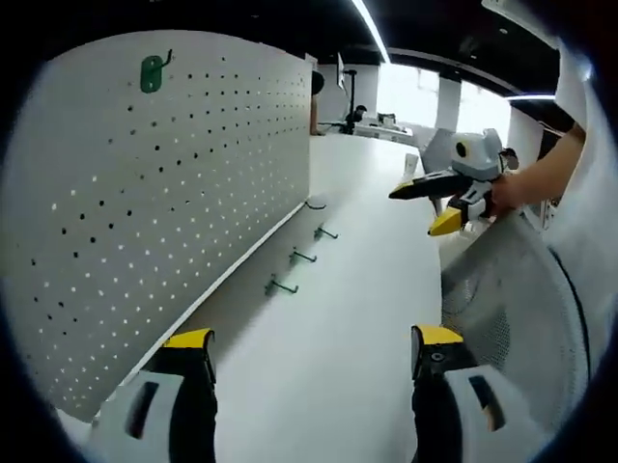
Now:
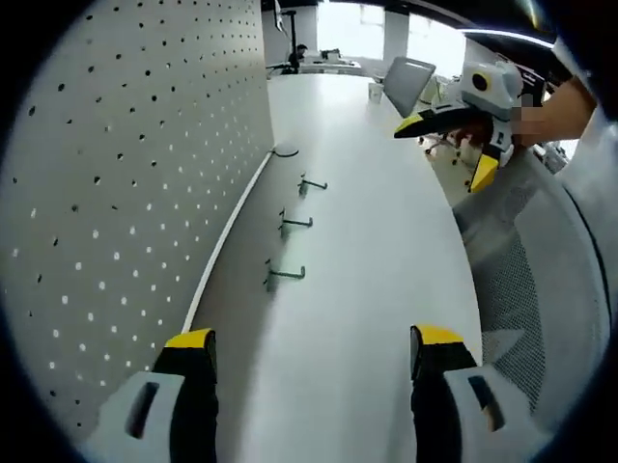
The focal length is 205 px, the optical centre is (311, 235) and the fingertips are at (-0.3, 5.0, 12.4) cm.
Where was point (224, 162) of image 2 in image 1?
[254, 194]
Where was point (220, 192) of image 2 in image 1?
[247, 227]
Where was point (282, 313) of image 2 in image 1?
[269, 315]
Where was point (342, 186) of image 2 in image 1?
[350, 239]
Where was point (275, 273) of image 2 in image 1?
[276, 284]
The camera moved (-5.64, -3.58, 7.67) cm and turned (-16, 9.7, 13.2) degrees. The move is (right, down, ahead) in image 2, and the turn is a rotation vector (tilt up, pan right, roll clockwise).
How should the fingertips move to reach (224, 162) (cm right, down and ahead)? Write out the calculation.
Match in image 1: (254, 194)
Lens distortion: too large to triangulate
Depth by eye: about 24.1 cm
Right of the camera: about -11.6 cm
Down from the camera: about -9.7 cm
Offset = (right, down, depth) - fingertips = (-11.6, -9.7, 24.1) - (-0.3, 5.0, 12.4) = (-11.3, -14.7, 11.7) cm
Between the fingers? no
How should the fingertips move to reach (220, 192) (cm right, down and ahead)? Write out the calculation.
Match in image 1: (247, 227)
Lens distortion: too large to triangulate
Depth by eye: about 24.5 cm
Right of the camera: about -11.9 cm
Down from the camera: about -5.7 cm
Offset = (right, down, depth) - fingertips = (-11.9, -5.7, 24.5) - (-0.3, 5.0, 12.4) = (-11.6, -10.7, 12.1) cm
Between the fingers? no
